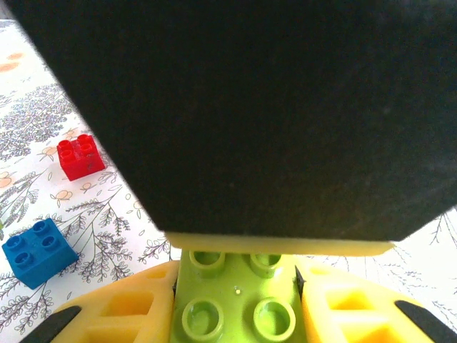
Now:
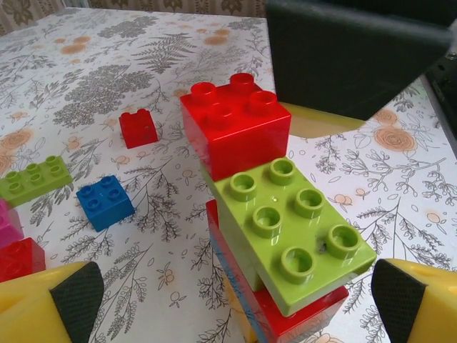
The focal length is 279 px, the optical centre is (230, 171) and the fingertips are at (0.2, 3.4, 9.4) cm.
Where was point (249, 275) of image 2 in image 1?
out of view
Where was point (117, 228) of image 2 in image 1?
[57, 281]
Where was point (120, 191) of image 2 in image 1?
[56, 237]
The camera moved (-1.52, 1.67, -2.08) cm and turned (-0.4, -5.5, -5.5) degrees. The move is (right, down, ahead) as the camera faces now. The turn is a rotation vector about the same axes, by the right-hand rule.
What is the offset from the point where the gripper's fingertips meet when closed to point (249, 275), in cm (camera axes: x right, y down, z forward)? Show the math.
Match in image 1: out of view, so can't triangulate
Depth: about 9.9 cm
Right of the camera = (x - centre x) * depth / focal length = (249 - 230) * 9.9 / 279 = 0.7 cm
Down from the camera = (y - centre y) * depth / focal length = (275 - 171) * 9.9 / 279 = 3.7 cm
Offset = (right, down, depth) - fingertips = (0.7, 3.7, 9.9) - (0.2, 3.4, 9.4) = (0.5, 0.3, 0.5) cm
Between the fingers? yes
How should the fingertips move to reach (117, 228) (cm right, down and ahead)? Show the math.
Match in image 1: (57, 281)
Lens distortion: small
With the camera's turn undone = (57, 281) rotated by (0.4, 5.5, 5.5) degrees = (84, 258)
Parallax in x = 84 - 117 = -33 px
Pixels from centre = 84 - 230 = -146 px
Depth = (focal length * move right - pixels from centre * move ahead) / parallax = (279 * (-1.52) - (-146) * (-2.08)) / (-33) = (-424.08 - 303.68) / (-33) = -727.76 / (-33) = 22.1 cm
Right of the camera = (x - centre x) * depth / focal length = (117 - 230) * 22.1 / 279 = -9.0 cm
Down from the camera = (y - centre y) * depth / focal length = (228 - 171) * 22.1 / 279 = 4.5 cm
Offset = (right, down, depth) - fingertips = (-9.0, 4.5, 22.1) - (0.2, 3.4, 9.4) = (-9.2, 1.1, 12.7) cm
Between the fingers? no
